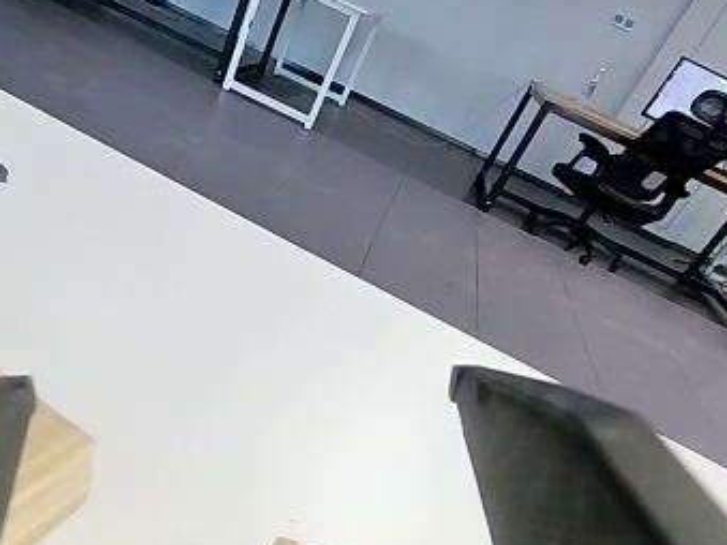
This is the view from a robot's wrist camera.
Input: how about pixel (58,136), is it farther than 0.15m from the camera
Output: yes
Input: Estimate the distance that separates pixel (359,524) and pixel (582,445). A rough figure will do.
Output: approx. 0.17m
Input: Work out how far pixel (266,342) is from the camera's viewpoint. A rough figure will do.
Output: approx. 0.30m
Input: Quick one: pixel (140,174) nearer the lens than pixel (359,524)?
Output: no
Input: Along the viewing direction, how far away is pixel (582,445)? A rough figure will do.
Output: approx. 0.07m
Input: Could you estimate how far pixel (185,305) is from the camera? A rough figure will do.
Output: approx. 0.29m
